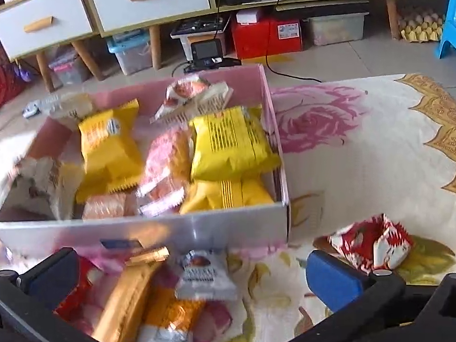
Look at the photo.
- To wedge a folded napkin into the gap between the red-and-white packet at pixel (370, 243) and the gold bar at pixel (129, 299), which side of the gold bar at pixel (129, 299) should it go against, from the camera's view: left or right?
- right
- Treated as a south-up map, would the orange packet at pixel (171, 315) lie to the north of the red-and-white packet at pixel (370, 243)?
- yes
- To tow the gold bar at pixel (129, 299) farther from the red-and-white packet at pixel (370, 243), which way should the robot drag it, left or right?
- left
